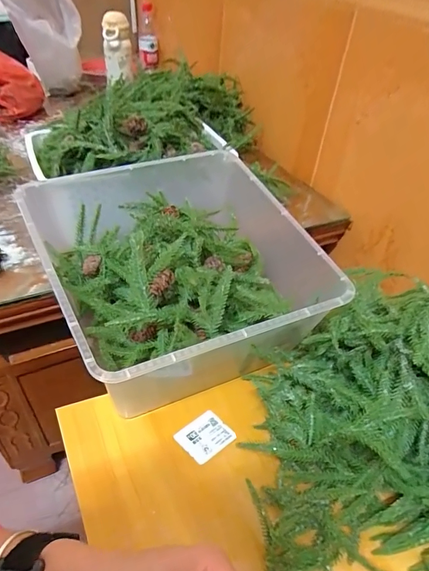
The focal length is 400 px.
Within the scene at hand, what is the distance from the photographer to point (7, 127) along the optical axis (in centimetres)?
113.8

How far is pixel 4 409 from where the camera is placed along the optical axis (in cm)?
68.7

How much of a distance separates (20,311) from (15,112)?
0.83 metres

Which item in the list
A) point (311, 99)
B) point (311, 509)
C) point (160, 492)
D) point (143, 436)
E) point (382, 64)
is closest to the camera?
point (311, 509)

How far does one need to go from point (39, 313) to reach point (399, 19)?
0.67 m

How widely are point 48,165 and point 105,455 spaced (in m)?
0.46

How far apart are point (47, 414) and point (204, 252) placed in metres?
0.51

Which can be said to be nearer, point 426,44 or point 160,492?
point 160,492

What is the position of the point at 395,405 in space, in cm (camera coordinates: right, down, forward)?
(17.1, 11.9, 37.0)

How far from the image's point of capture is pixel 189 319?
43.2 cm

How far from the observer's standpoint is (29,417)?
2.391ft

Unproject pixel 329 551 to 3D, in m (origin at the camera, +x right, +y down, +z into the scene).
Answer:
(0.106, 0.245, 0.323)

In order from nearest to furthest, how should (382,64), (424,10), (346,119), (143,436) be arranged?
(143,436) → (424,10) → (382,64) → (346,119)

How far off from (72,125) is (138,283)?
1.319 ft

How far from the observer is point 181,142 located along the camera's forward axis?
65.8 cm

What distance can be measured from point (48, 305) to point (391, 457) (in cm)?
49.7

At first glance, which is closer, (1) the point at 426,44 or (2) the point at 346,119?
(1) the point at 426,44

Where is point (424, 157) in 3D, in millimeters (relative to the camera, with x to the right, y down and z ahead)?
(320, -180, 689)

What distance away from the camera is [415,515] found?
13.93 inches

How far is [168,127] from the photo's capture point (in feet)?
2.15

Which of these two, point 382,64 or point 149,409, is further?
point 382,64

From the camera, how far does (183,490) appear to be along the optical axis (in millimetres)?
383

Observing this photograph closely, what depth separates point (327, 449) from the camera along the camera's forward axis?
1.229 ft
